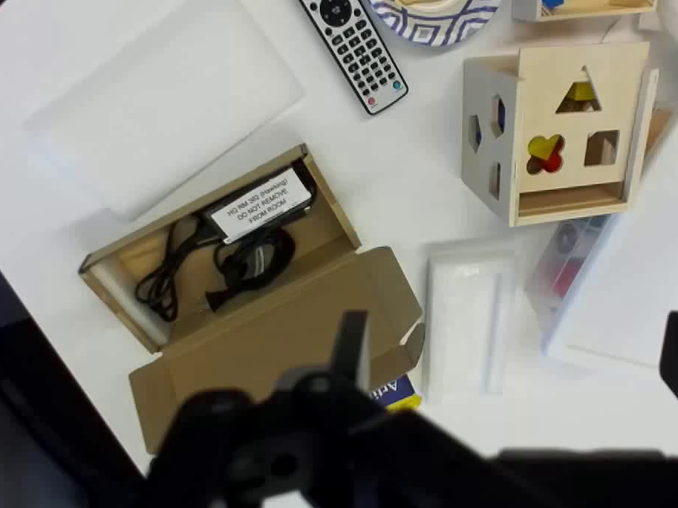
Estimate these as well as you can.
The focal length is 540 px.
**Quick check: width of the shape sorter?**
around 193 millimeters

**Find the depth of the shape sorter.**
around 513 millimeters

